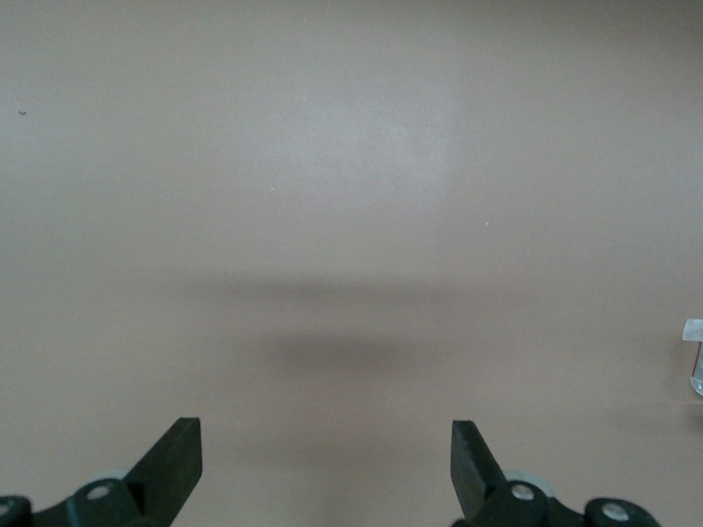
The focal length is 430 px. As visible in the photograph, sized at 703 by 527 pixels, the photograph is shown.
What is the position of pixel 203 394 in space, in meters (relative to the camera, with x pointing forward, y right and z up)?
(0.580, -0.207, -0.173)

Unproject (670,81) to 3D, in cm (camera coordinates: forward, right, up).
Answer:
(52.0, 38.9, 23.0)

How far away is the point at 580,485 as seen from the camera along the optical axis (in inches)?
24.04

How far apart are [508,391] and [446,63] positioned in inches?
17.19

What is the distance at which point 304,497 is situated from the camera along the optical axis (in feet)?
1.997

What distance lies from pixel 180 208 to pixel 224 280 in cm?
10.7

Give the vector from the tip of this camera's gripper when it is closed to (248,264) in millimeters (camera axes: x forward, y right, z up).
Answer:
(387, -127, 68)

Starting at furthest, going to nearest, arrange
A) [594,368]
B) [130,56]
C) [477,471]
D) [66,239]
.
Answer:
[594,368]
[66,239]
[130,56]
[477,471]

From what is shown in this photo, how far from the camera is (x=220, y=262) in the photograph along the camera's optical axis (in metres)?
0.551

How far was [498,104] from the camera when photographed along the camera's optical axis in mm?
522

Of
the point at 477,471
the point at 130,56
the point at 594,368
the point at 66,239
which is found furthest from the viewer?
the point at 594,368

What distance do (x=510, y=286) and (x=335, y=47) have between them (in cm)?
37.2

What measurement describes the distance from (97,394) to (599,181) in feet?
2.377

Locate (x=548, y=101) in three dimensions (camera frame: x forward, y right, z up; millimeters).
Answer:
(522, 239, 206)

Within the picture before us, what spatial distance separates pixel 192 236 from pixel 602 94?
0.543 meters

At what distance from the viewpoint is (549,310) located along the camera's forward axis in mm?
567

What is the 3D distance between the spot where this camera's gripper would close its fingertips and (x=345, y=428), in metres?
0.457

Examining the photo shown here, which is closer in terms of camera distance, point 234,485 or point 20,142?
point 20,142

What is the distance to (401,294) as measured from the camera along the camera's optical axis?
561 mm

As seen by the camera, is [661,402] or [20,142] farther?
[661,402]

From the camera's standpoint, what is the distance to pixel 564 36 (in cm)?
51.0

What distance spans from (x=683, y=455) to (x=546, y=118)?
517 millimetres

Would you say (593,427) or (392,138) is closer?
(392,138)

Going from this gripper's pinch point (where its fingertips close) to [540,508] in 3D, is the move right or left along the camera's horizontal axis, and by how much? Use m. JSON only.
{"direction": "right", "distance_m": 0.054}

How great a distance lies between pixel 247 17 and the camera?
19.74 inches

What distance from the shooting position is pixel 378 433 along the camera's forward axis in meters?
0.593

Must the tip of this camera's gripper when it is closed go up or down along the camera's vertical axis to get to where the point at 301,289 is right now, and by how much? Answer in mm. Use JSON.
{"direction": "up", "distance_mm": 35}
